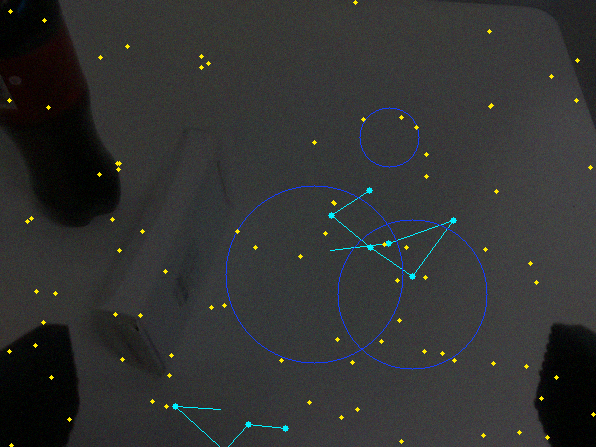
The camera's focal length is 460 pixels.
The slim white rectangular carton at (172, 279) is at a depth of 30.5 centimeters.
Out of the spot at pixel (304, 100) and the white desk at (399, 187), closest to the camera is the white desk at (399, 187).
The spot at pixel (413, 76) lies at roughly 51.9 centimeters from the camera.
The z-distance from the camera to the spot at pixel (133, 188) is 40.6 centimeters.
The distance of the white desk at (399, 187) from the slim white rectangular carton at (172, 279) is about 22.2 centimeters.
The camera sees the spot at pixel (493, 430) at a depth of 30.0 centimeters.
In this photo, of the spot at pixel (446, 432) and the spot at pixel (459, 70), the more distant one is the spot at pixel (459, 70).
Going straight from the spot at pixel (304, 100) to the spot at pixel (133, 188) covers 19.7 centimeters.
